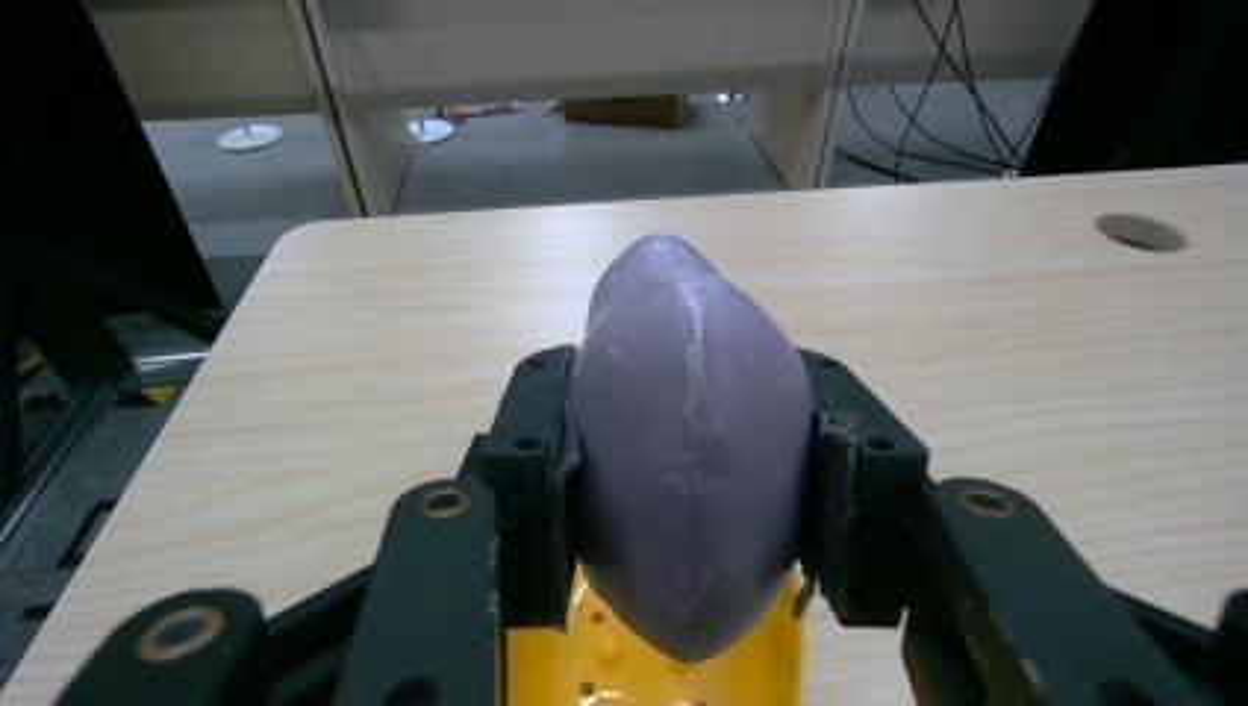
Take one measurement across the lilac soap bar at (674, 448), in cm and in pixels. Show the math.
Physical size ≈ 2.8 cm
Edges: (581, 448), (805, 448)
Size in pixels = 805 − 581 = 224 px
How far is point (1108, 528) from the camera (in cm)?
24.1
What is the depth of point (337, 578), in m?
0.224
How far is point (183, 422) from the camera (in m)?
0.285
